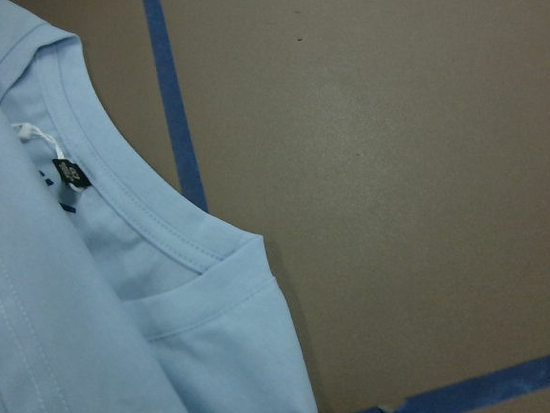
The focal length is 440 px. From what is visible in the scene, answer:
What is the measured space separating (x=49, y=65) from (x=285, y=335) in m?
0.20

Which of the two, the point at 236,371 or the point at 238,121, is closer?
the point at 236,371

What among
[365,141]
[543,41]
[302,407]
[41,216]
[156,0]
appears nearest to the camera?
[302,407]

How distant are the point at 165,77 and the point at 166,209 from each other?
0.262 feet

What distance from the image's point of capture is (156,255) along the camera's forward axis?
0.621 feet

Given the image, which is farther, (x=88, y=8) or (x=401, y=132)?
(x=88, y=8)

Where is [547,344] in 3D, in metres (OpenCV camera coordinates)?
(0.102, 0.052, 0.165)

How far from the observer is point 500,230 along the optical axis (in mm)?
187

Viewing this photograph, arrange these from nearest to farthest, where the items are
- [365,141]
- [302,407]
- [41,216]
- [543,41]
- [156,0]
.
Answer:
[302,407]
[41,216]
[365,141]
[543,41]
[156,0]

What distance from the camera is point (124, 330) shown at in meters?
0.17

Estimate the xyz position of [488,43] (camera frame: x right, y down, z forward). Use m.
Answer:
(0.113, -0.086, 0.234)

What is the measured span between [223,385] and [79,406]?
0.05 metres

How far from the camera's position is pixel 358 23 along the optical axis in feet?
0.80

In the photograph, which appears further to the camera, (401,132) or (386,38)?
(386,38)

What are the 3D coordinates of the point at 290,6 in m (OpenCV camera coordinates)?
(0.009, -0.115, 0.254)

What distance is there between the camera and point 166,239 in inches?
7.57

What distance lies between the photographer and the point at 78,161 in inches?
8.38

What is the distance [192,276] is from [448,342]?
0.343 feet

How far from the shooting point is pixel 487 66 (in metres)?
0.23

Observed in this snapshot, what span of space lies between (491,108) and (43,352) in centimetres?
22.4

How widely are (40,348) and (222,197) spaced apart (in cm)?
9.4

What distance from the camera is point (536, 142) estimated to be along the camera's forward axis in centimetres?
20.6

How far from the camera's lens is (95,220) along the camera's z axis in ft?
0.65
